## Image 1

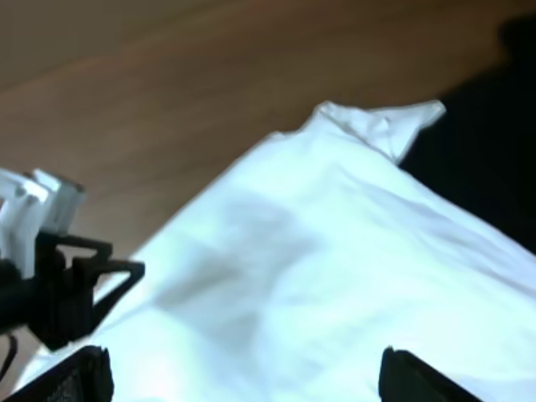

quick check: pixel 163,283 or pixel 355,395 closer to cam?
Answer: pixel 355,395
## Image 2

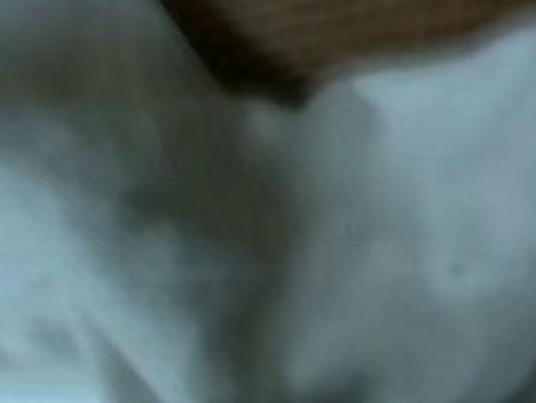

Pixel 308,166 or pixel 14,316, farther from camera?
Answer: pixel 14,316
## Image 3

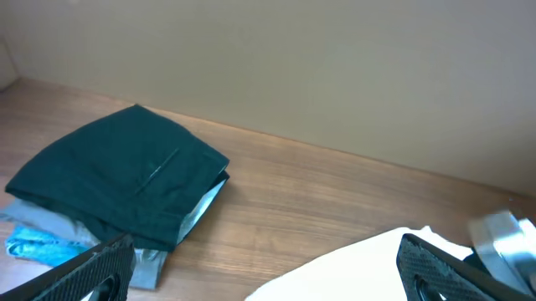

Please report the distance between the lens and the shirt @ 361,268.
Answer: 57.1 cm
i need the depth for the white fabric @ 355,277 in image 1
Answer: 44.1 cm
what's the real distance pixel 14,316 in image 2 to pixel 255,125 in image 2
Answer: 8.0 cm
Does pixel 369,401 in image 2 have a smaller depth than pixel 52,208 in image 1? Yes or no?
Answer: yes
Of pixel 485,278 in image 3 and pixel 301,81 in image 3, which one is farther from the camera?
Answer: pixel 301,81 in image 3
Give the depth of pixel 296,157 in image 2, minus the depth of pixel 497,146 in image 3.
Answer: -60.1 cm
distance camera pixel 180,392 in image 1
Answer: 44.9 cm
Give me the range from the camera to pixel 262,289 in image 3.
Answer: 49.5 cm
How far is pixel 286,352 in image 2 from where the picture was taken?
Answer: 13.4 cm
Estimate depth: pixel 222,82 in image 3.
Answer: 63.5 cm
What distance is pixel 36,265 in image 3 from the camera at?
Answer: 42.9 cm
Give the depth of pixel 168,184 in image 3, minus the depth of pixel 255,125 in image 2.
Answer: 36.0 cm
